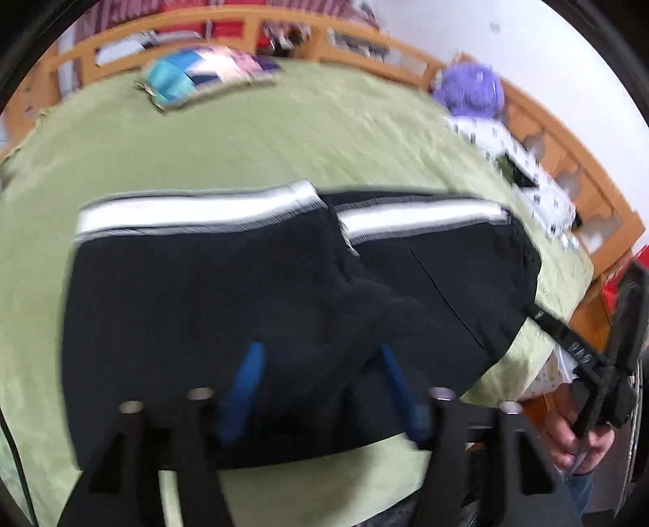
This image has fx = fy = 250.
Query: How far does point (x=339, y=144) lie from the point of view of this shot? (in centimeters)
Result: approximately 41.1 centimeters
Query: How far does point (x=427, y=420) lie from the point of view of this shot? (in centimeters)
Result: approximately 6.5 centimeters
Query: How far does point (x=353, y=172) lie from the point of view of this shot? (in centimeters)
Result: approximately 36.9 centimeters
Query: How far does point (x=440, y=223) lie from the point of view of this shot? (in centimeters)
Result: approximately 31.0 centimeters
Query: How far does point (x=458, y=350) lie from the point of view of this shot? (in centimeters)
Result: approximately 22.5 centimeters
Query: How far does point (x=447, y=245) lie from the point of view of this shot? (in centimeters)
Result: approximately 29.8 centimeters
